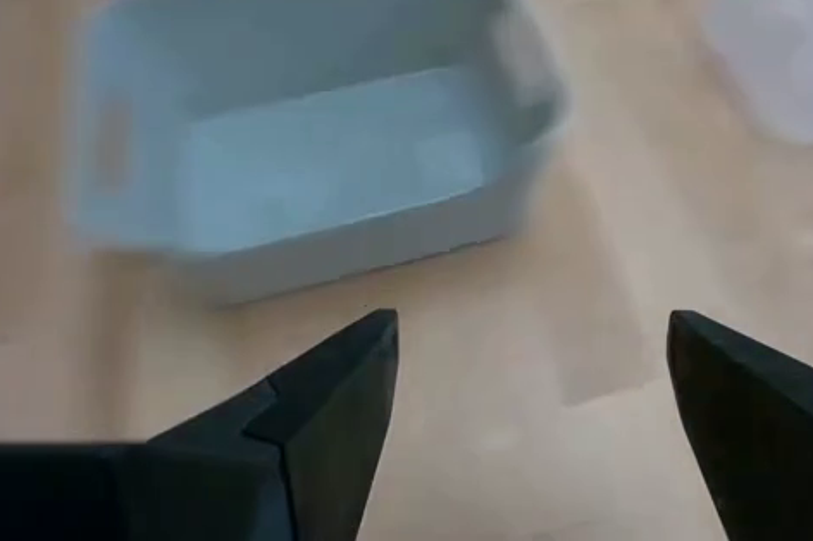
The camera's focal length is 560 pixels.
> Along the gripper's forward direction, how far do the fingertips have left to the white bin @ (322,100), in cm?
24.0 cm from the fingertips.
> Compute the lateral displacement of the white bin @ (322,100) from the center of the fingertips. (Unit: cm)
Probably 10.5 cm to the left.
